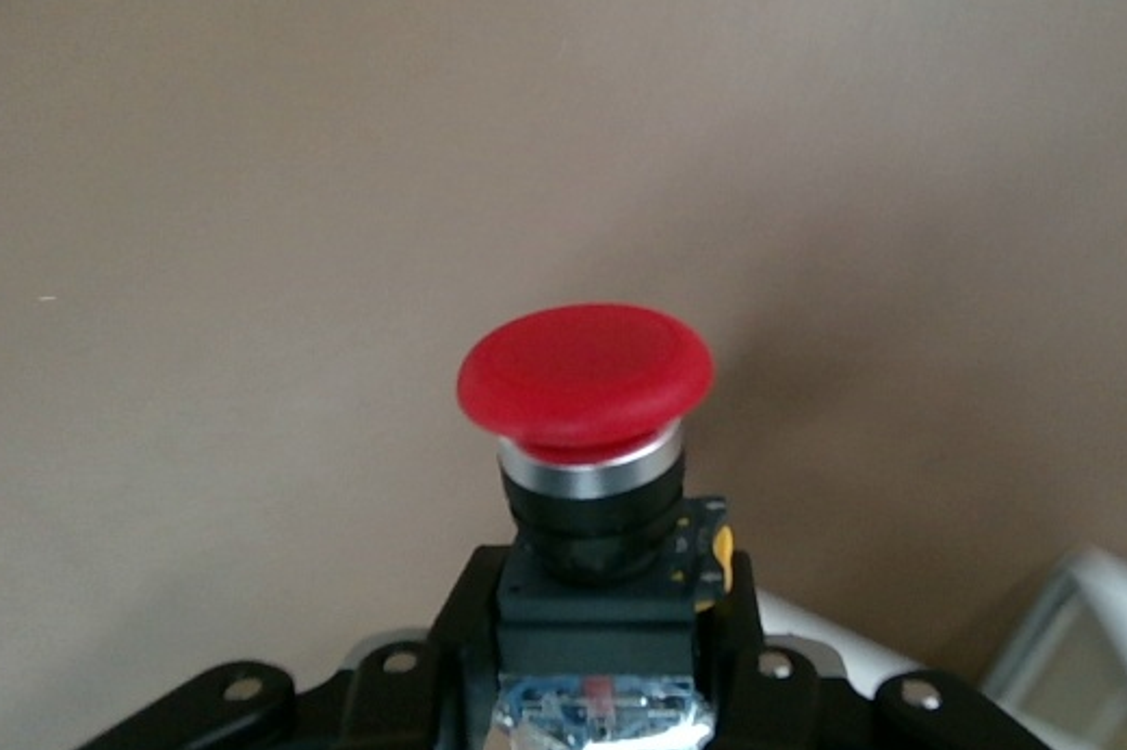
The true width of the red-capped button at (581, 380) is 39 millimetres.
The depth at the red-capped button at (581, 380) is 128 millimetres.
